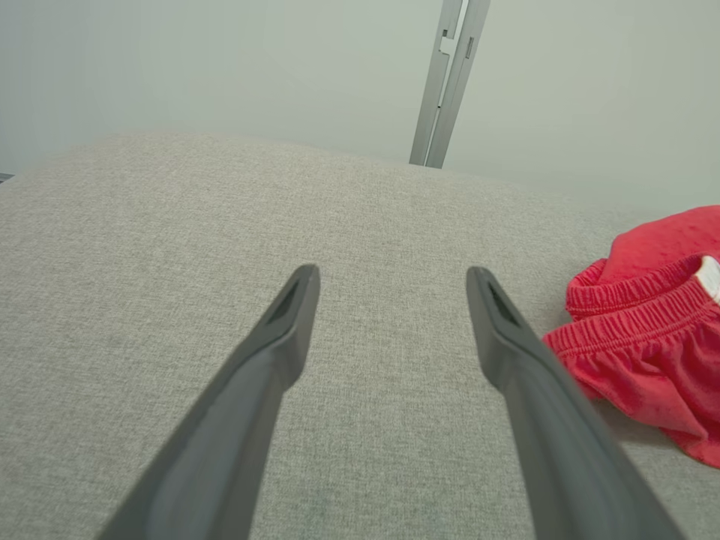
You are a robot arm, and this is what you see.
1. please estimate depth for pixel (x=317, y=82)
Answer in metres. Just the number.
0.695
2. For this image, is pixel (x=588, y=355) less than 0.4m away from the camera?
Yes
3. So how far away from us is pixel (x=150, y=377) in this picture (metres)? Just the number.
0.192
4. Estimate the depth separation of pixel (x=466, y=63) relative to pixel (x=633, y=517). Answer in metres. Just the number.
0.598
